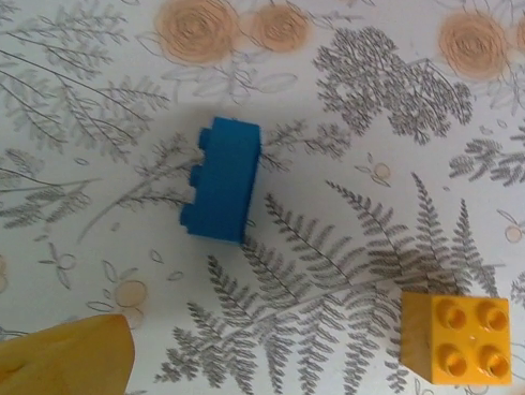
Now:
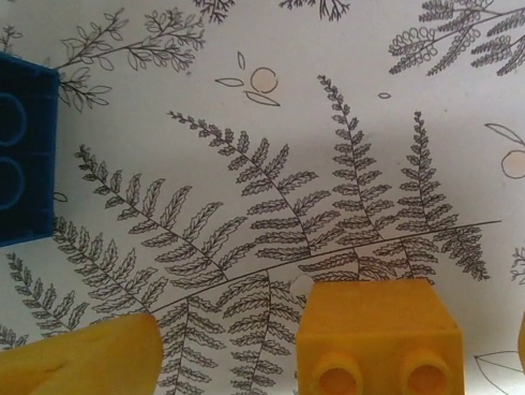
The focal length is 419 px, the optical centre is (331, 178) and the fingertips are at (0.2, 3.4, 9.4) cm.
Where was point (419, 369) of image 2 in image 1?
[496, 314]
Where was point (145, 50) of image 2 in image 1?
[315, 144]
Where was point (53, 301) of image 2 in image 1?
[234, 289]
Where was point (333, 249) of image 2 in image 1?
[414, 272]
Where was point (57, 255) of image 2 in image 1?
[242, 260]
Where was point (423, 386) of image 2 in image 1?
[496, 325]
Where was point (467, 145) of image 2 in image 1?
[488, 220]
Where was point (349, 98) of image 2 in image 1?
[427, 187]
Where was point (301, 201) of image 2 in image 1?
[398, 241]
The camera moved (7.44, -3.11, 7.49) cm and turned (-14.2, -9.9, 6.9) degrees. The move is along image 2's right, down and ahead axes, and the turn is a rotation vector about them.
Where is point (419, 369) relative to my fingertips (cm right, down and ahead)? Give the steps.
In image 1: (496, 314)
Lens distortion: small
Without the rotation = (496, 314) rotated by (14.2, 9.9, -6.9) degrees = (587, 187)
Parallax in y = 187 − 369 = -182 px
Pixels from centre = 187 − 178 = 9 px
Depth = (focal length × move down − pixels from centre × move ahead) / parallax = (419 × (-3.11) − 9 × 7.49) / (-182) = (-1303.09 − 67.41) / (-182) = -1370.5 / (-182) = 7.5 cm
Right of the camera = (x − centre x) × depth / focal length = (419 − 331) × 7.5 / 419 = 1.6 cm
Down from the camera = (y − centre y) × depth / focal length = (369 − 178) × 7.5 / 419 = 3.4 cm
Offset = (right, down, depth) − fingertips = (1.6, 3.4, 7.5) − (0.2, 3.4, 9.4) = (1.4, 0.0, -1.9) cm
Is that point where the fingertips would close? yes
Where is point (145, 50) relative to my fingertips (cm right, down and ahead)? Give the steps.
In image 1: (315, 144)
Lens distortion: small
Without the rotation = (315, 144) rotated by (14.2, 9.9, -6.9) degrees = (378, 32)
Parallax in x = 378 − 145 = 233 px
Pixels from centre = 378 − 331 = 47 px
Depth = (focal length × move right − pixels from centre × move ahead) / parallax = (419 × 7.44 − 47 × 7.49) / 233 = (3117.36 − 352.03) / 233 = 2765.33 / 233 = 11.9 cm
Right of the camera = (x − centre x) × depth / focal length = (145 − 331) × 11.9 / 419 = -5.3 cm
Down from the camera = (y − centre y) × depth / focal length = (50 − 178) × 11.9 / 419 = -3.6 cm
Offset = (right, down, depth) − fingertips = (-5.3, -3.6, 11.9) − (0.2, 3.4, 9.4) = (-5.5, -7.0, 2.5) cm
Is that point where the fingertips would close? no
